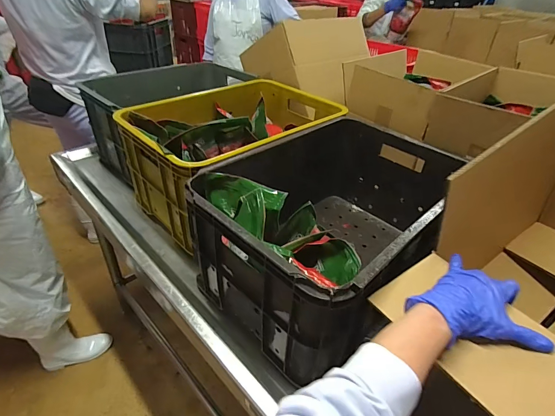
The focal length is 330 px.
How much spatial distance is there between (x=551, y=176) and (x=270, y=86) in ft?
2.47

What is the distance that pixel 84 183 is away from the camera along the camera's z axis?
0.99m

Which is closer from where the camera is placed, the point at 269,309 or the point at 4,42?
the point at 269,309

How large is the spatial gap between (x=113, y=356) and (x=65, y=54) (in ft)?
4.06

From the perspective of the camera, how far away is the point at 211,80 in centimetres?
128.3

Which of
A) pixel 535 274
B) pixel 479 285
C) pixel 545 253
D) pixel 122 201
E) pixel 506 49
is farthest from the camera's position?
pixel 506 49

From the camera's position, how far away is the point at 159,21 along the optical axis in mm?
1641

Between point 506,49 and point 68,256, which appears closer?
point 506,49

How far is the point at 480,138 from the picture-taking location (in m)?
0.78

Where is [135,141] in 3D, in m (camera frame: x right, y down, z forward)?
(-0.317, -0.149, 0.738)

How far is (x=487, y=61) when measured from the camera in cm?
187.3

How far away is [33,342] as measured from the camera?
1.28 m

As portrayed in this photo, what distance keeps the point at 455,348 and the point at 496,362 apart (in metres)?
0.04

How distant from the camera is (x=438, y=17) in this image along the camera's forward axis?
6.593ft

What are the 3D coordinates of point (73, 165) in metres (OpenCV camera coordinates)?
(-0.669, -0.139, 1.083)

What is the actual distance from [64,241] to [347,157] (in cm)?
203.6

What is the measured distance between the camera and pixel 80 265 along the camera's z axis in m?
2.04

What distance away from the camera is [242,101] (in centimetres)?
107.5

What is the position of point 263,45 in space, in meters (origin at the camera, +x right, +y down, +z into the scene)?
(-0.045, -0.530, 1.081)

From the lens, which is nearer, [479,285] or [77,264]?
[479,285]

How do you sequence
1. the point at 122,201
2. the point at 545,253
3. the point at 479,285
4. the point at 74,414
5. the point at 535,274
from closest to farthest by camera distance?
the point at 479,285, the point at 535,274, the point at 545,253, the point at 122,201, the point at 74,414

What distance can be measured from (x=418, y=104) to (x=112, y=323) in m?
1.54

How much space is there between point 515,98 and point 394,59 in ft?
1.39
